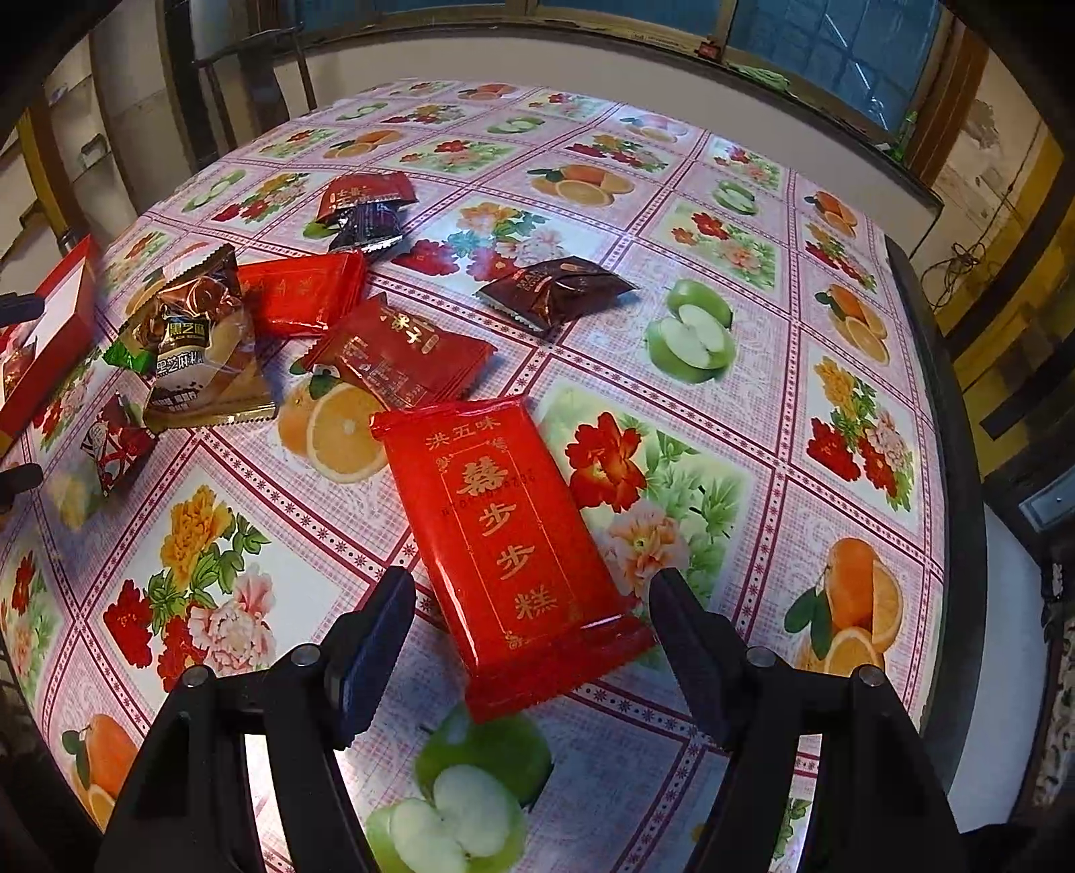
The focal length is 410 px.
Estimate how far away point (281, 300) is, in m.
0.173
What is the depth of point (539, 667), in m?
0.113
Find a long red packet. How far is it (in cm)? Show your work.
Position in the image: (511, 538)
Opposite edges: (426, 569), (581, 515)
Span in the image = sqrt((581 - 426)^2 + (569 - 515)^2) = 164 px
Actual span: about 5.4 cm
Depth = focal length * actual span / span in the image = 410 * 5.4 / 164 = 13.5 cm
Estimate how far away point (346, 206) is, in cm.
21.9
